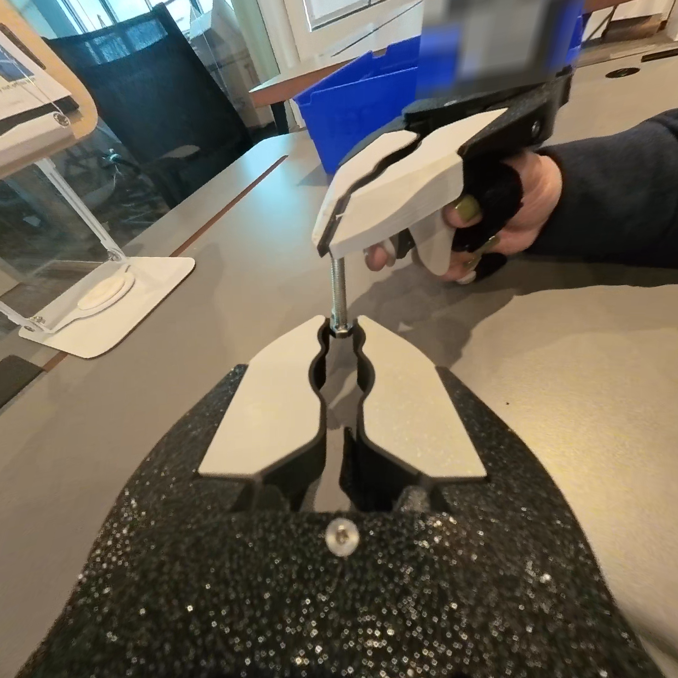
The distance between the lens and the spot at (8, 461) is 23.4 cm.
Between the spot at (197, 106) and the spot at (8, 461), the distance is 127.3 cm.
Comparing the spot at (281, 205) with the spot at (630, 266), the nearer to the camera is the spot at (630, 266).
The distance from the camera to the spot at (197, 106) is 104.2 cm.
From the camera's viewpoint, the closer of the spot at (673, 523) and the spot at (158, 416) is the spot at (673, 523).
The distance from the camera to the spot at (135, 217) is 271.7 cm.
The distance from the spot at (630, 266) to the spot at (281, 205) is 39.6 cm.
